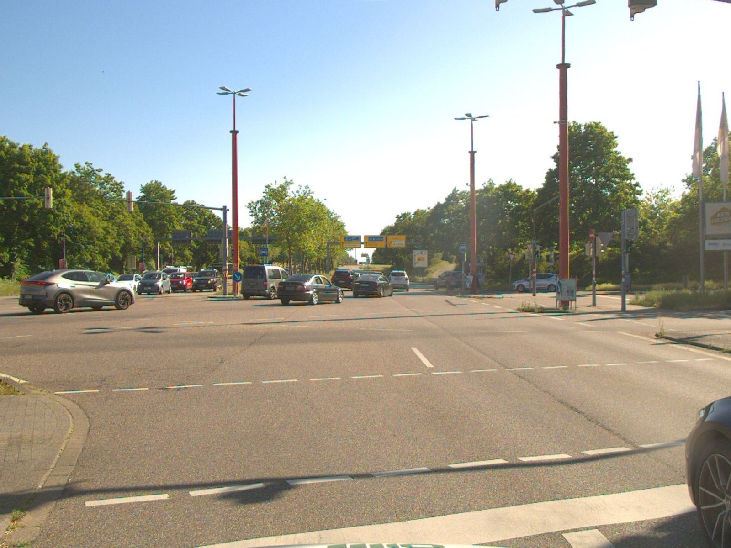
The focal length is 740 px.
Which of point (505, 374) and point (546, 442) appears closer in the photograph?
point (546, 442)

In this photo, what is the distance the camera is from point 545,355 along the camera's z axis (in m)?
14.1

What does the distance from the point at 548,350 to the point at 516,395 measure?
18.6ft

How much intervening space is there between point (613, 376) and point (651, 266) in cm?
6060

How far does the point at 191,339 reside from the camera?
54.7 ft

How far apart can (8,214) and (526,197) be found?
157 feet

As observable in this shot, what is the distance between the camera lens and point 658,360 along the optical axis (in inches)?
533

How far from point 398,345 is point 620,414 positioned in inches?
305

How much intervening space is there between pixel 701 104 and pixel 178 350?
30234 millimetres

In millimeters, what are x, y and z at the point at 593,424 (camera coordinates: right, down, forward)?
(2395, 1503, 7836)

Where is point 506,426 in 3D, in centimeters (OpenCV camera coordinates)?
(144, 148, 757)

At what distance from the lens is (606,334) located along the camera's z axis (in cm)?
1860

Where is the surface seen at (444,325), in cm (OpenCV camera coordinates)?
(233, 144, 2181)

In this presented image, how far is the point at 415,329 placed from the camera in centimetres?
2004

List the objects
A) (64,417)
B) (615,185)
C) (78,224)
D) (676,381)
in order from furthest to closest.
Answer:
1. (78,224)
2. (615,185)
3. (676,381)
4. (64,417)

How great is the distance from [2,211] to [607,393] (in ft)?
202

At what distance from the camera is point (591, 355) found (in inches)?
560

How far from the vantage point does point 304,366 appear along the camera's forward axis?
1218 centimetres

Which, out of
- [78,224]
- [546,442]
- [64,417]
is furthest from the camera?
[78,224]

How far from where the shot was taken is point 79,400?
9046 millimetres

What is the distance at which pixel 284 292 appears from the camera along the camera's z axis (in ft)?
109

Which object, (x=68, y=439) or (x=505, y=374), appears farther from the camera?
(x=505, y=374)

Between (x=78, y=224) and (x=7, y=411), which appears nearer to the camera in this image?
(x=7, y=411)
